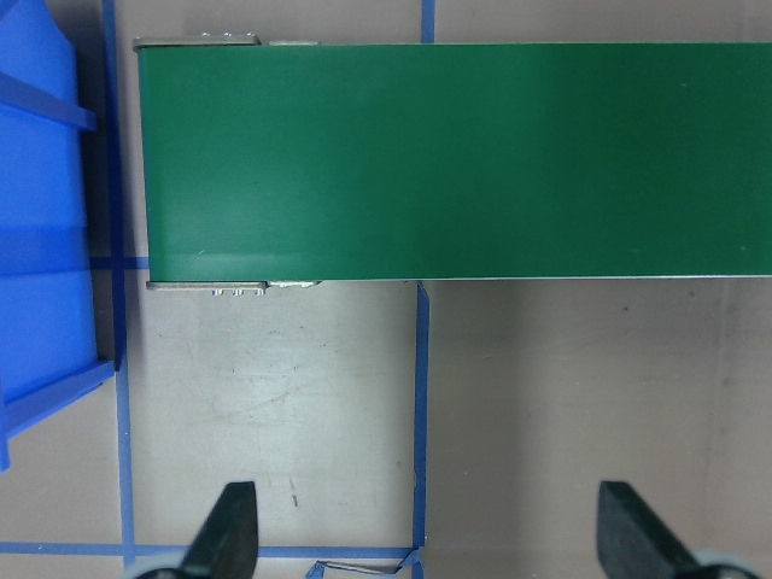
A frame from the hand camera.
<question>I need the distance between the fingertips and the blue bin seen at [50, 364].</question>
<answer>32.6 cm</answer>
